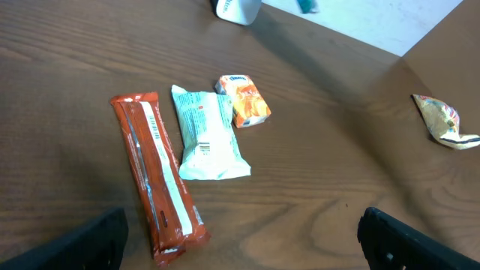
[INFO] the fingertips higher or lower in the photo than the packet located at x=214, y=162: lower
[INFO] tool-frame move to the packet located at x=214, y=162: 0.027 m left / 0.062 m down / 0.141 m forward
